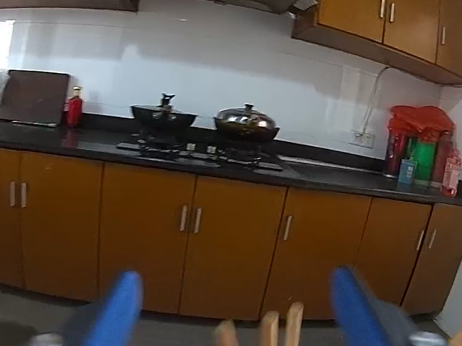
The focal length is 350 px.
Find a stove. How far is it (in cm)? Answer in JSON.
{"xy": [218, 153], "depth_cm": 153.7}
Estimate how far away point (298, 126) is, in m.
1.96
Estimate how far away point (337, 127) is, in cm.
199.4
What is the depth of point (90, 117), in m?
1.76
